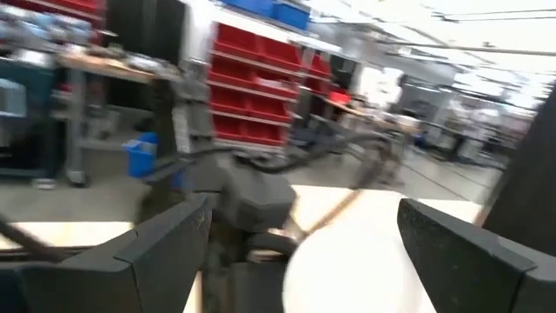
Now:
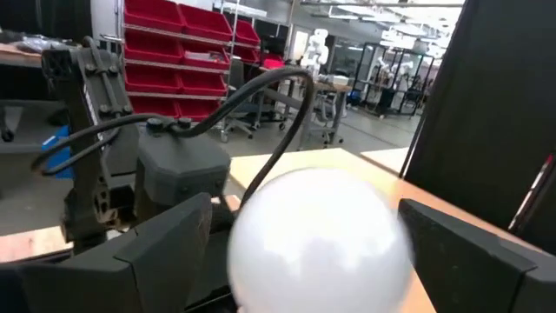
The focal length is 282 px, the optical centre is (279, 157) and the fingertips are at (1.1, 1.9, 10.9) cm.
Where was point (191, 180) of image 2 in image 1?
[267, 212]
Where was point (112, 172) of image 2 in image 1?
[194, 189]
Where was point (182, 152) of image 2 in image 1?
[261, 185]
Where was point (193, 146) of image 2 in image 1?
[271, 182]
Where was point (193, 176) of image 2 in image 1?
[269, 209]
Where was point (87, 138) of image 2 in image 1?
[177, 156]
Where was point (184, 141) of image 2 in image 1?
[263, 176]
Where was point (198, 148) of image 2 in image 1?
[276, 184]
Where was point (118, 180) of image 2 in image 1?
[196, 196]
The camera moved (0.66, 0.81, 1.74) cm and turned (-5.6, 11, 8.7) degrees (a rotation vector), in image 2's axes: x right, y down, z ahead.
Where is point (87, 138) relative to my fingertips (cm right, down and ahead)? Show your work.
Match in image 1: (177, 156)
Lens distortion: small, but there's too little parallax to triangulate reliably
Depth: about 25.7 cm
Right of the camera: about -17.8 cm
Down from the camera: about -1.8 cm
From the fingertips = (right, down, depth) - fingertips = (-17.8, -1.8, 25.7) - (1.1, 1.9, 10.9) = (-18.9, -3.7, 14.8) cm
Between the fingers? no
